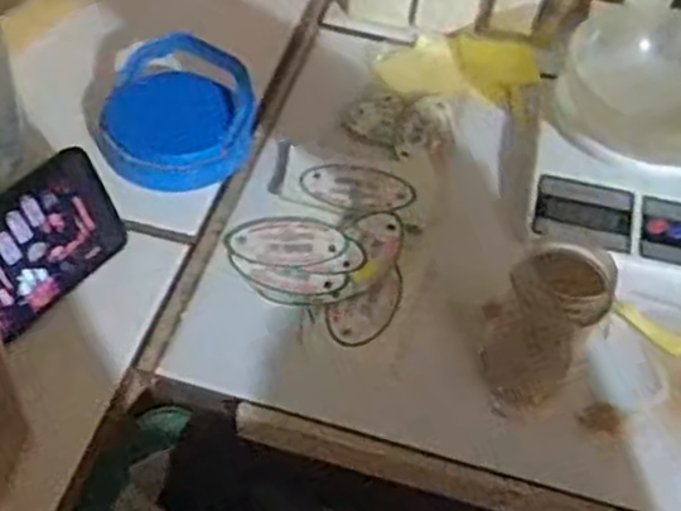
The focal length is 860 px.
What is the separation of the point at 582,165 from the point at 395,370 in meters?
0.23

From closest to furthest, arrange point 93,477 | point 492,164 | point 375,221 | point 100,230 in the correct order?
point 93,477 → point 100,230 → point 375,221 → point 492,164

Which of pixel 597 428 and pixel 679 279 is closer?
pixel 597 428

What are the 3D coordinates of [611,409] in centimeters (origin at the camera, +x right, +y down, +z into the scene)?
(16.5, 9.5, 53.4)

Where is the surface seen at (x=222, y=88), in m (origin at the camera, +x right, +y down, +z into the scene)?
(-0.091, -0.126, 0.657)

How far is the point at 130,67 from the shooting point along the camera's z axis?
0.66 metres

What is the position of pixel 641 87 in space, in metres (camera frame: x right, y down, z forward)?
(0.235, -0.131, 0.711)

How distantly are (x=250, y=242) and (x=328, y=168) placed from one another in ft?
0.31

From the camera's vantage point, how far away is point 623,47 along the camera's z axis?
2.325 feet

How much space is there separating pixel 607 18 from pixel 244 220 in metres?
0.33

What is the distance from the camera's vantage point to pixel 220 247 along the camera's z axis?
1.953 feet

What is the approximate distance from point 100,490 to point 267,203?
240mm

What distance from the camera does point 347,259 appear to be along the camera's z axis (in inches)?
23.55

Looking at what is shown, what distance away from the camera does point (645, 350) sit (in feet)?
1.89

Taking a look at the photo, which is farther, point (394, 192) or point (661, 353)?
point (394, 192)

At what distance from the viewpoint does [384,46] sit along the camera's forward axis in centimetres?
76.9

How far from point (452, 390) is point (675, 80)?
31.7cm

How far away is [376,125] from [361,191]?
7.7 cm

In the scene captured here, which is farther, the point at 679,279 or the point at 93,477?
the point at 679,279

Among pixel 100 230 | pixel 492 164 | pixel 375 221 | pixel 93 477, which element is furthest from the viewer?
pixel 492 164

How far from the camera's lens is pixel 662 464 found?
51.8 centimetres

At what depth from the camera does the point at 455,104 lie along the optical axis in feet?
2.37

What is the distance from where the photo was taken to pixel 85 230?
54.9cm
